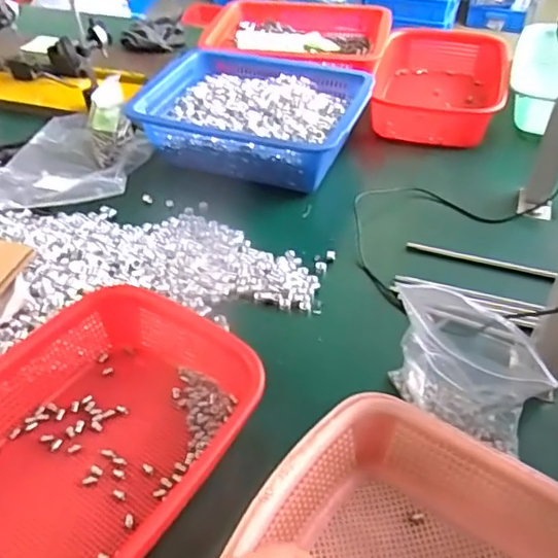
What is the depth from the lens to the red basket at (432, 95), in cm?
99.9
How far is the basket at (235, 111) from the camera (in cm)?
88.8
